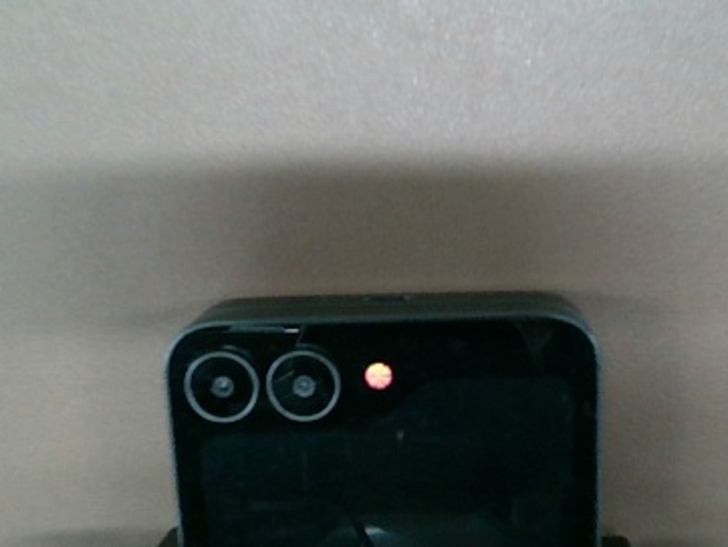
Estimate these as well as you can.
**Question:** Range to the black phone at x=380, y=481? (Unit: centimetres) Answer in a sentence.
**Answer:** Seen from the camera, the black phone at x=380, y=481 lies at a depth of 13.0 centimeters.

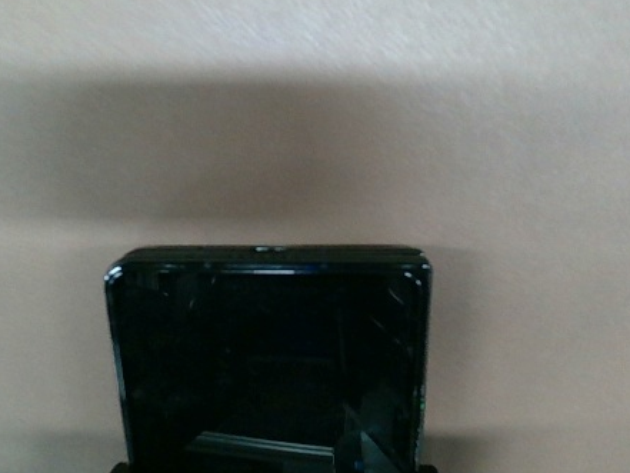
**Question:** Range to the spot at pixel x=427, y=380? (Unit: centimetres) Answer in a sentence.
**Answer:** Seen from the camera, the spot at pixel x=427, y=380 lies at a depth of 13.8 centimeters.

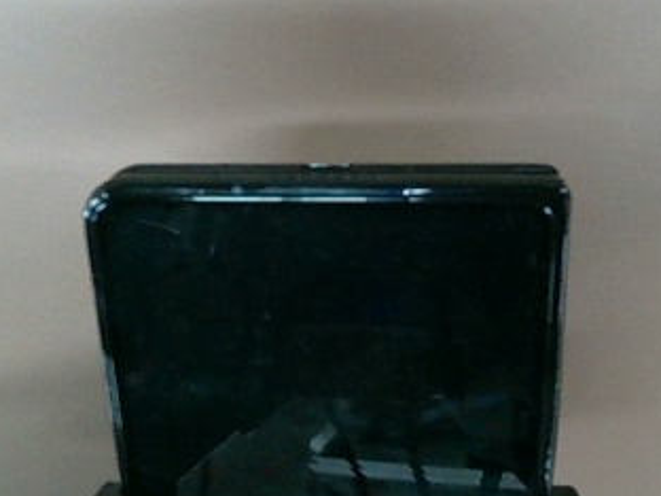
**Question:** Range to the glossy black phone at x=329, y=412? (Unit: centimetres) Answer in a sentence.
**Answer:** Seen from the camera, the glossy black phone at x=329, y=412 lies at a depth of 13.1 centimeters.

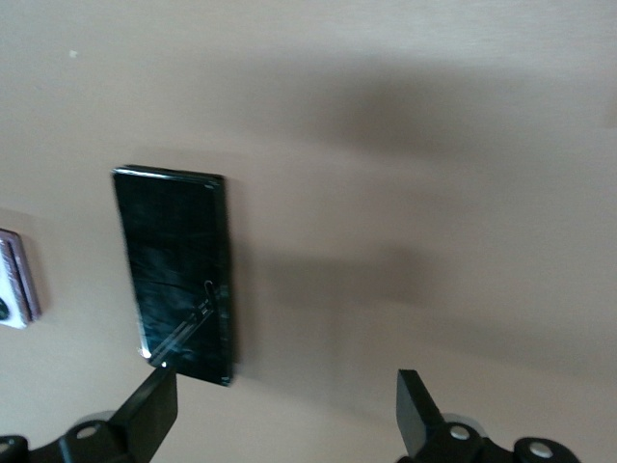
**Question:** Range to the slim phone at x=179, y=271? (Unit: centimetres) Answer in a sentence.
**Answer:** Seen from the camera, the slim phone at x=179, y=271 lies at a depth of 24.5 centimeters.

